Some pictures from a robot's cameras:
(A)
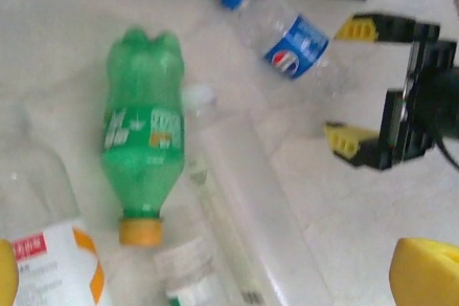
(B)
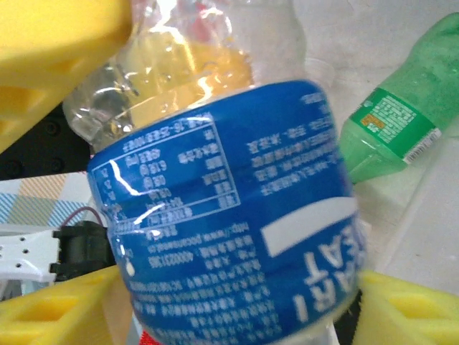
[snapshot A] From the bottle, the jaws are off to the right as seen in the photo.
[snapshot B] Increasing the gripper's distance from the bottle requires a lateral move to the left.
